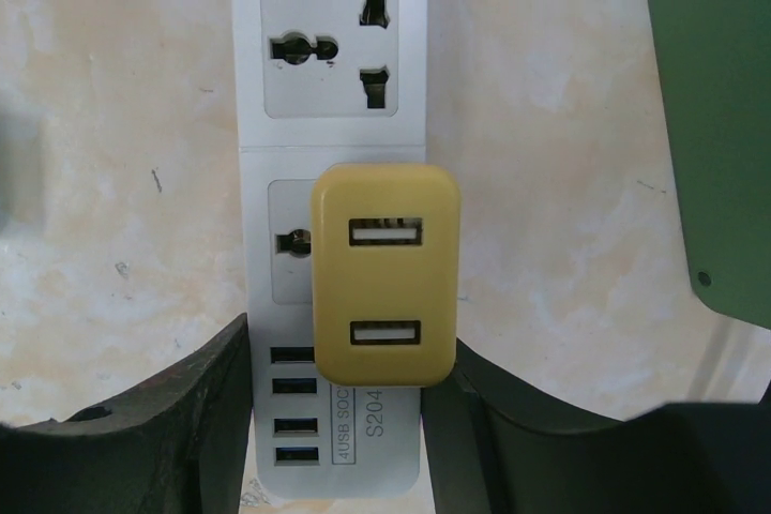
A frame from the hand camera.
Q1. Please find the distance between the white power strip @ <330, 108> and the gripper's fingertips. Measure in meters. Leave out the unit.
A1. 0.067

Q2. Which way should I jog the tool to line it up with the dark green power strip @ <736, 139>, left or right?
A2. right

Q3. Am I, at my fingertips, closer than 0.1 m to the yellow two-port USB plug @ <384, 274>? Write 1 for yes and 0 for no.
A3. 1

